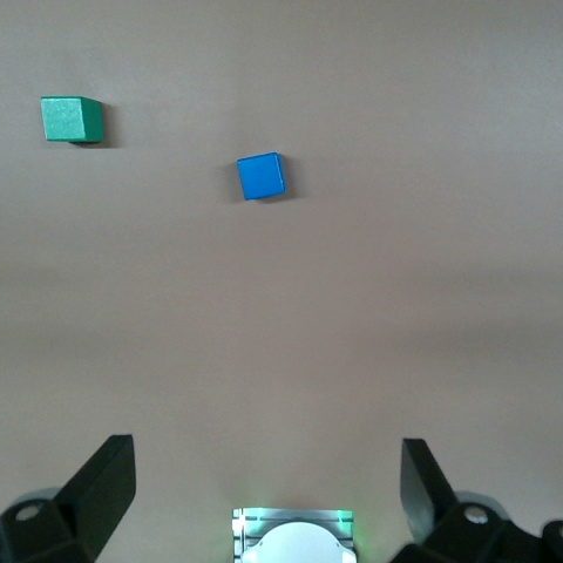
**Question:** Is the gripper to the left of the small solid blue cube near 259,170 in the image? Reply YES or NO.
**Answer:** NO

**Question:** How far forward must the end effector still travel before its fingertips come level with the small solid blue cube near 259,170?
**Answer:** 403 mm along the approach axis.

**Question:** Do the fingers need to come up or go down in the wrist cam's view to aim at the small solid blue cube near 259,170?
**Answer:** That's a move up.

